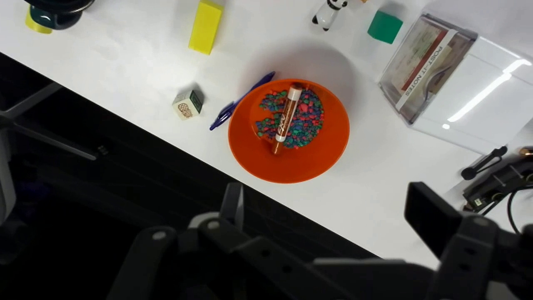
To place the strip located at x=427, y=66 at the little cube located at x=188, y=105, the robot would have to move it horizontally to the left in the image.
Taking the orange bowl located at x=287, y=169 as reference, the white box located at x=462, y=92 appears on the right side in the photo.
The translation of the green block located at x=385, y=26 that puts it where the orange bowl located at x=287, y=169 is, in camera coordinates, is 11.9 cm left, 18.9 cm down and 11.4 cm forward.
